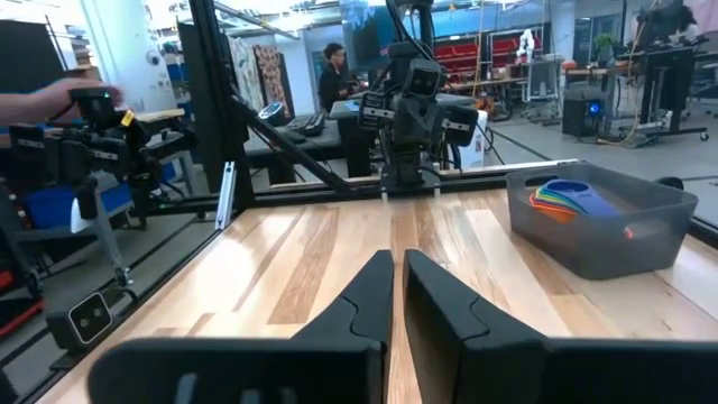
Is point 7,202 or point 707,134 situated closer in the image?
point 7,202

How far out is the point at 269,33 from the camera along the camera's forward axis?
3626mm

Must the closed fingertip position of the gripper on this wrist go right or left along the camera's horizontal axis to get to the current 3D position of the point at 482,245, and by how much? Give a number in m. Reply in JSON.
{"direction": "right", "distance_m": 0.149}

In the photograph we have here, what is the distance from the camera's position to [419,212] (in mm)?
609

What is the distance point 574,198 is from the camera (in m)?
0.455

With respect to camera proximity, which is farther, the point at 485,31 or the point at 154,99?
the point at 485,31

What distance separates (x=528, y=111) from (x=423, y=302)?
4.874m

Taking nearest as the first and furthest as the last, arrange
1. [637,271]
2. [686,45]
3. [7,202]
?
1. [637,271]
2. [7,202]
3. [686,45]

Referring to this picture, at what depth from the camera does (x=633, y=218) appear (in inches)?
14.43

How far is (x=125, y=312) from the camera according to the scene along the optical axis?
1.391 feet

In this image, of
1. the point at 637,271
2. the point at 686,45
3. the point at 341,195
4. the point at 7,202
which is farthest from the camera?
the point at 686,45

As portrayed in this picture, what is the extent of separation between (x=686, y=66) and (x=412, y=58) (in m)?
4.406

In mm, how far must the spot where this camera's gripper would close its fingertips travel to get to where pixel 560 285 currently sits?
333

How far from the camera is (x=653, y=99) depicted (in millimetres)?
3760

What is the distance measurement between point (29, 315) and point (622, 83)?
17.545 ft

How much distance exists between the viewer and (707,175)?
8.634 feet

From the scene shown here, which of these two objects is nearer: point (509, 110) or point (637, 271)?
point (637, 271)

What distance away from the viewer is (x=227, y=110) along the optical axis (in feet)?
2.372

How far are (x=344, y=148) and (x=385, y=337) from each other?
1.205 metres

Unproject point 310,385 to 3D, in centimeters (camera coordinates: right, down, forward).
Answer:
(-0.5, 1.7, 3.3)

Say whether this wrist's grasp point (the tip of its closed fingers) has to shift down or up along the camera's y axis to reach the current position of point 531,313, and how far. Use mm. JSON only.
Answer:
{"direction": "down", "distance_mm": 83}

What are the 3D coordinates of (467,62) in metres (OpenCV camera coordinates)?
(1.227, -1.649, 4.183)

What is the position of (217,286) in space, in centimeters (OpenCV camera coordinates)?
(-18.1, 10.4, 44.9)

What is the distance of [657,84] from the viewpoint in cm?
370.6

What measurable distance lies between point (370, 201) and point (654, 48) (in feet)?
14.825

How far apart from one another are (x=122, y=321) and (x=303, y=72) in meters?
3.609

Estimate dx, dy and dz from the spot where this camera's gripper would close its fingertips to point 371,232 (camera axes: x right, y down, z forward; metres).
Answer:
(0.005, 0.026, 0.445)
